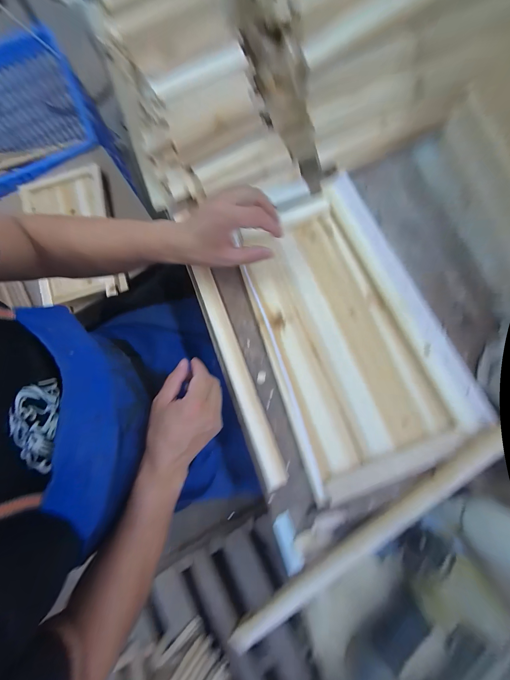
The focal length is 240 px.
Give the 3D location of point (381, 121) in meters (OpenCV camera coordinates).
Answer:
(0.214, -0.370, 0.409)

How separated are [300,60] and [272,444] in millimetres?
556

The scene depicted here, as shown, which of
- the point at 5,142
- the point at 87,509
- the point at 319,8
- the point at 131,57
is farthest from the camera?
the point at 5,142

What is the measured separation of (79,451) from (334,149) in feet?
1.823

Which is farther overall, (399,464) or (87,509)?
(399,464)

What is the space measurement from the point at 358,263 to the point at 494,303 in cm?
20.7

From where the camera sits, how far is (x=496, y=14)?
375 mm

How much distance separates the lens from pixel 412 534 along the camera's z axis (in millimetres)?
309

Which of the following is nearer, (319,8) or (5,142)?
(319,8)

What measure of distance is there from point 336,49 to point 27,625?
723 mm

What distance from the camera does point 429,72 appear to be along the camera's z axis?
0.403m

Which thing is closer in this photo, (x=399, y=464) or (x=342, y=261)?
(x=399, y=464)

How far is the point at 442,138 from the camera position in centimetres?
42.1

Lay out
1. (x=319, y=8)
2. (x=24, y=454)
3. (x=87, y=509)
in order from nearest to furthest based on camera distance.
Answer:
(x=24, y=454) < (x=87, y=509) < (x=319, y=8)

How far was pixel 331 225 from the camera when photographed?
1.315 ft

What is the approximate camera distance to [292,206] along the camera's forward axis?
407 millimetres

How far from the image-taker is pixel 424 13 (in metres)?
0.356

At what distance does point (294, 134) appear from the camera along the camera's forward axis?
1.462 feet

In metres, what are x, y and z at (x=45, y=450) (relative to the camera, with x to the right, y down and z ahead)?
(-0.188, 0.099, 0.217)

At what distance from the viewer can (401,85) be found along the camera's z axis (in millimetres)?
389

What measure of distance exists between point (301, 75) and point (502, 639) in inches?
29.96

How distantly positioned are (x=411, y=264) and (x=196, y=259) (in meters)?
0.342

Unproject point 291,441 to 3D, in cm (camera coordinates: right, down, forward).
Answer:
(5.2, 14.5, 34.6)
